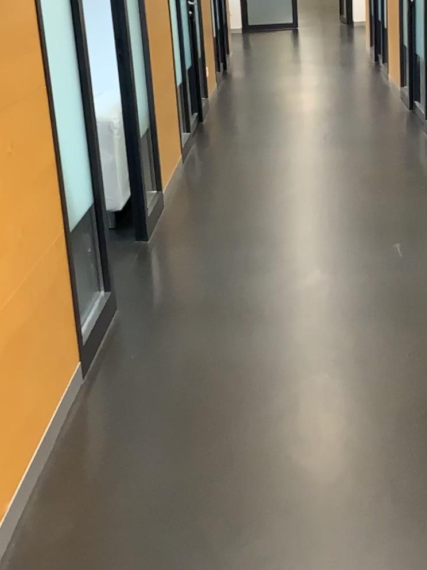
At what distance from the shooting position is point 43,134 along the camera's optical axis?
3.03 meters

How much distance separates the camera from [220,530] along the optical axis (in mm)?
2512

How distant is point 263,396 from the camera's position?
3.17 metres

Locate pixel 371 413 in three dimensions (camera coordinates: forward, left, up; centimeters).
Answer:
(300, -51, -42)

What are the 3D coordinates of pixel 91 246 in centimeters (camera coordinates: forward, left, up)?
(388, 51, 17)

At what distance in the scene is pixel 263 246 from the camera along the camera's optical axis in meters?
4.59

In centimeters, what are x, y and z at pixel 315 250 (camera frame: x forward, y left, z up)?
(448, -50, 17)

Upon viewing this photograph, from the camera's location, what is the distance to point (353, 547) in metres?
2.39

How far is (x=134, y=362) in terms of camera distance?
3497 millimetres

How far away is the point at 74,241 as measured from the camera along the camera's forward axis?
366 cm

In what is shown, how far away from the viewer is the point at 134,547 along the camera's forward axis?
8.13 feet

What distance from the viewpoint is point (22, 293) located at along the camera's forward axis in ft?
8.98
